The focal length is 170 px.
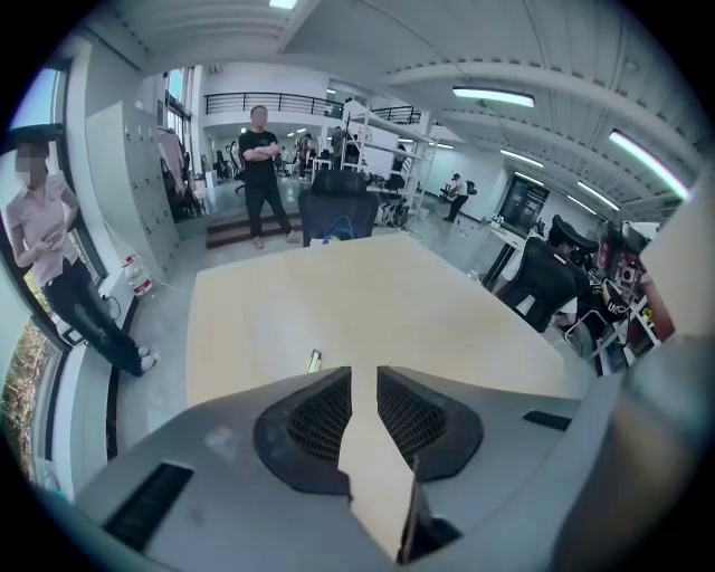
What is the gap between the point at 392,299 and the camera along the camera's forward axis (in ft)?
1.754

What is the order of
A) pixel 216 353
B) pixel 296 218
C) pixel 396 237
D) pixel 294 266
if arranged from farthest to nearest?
pixel 296 218 → pixel 396 237 → pixel 294 266 → pixel 216 353

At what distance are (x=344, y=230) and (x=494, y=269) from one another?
2.237 m

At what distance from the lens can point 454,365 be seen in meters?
0.384

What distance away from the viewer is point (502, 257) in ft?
6.255

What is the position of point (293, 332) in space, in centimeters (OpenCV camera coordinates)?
(-16.8, 11.5, 40.2)

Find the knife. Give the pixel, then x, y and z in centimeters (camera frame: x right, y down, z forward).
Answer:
(314,361), at (-10.3, 16.8, 35.5)

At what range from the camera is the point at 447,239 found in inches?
133.94

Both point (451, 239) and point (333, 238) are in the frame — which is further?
point (451, 239)

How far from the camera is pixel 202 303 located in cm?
39.9

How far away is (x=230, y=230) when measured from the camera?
2.115 meters

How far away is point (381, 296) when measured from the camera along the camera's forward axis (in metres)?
0.540

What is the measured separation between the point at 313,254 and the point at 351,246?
180 millimetres

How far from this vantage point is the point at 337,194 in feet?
3.342

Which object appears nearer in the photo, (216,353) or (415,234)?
(216,353)

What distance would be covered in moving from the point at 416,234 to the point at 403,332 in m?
3.287

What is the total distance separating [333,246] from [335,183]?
1.776ft

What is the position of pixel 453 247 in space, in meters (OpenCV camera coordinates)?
(1.866, -0.795, 3.126)
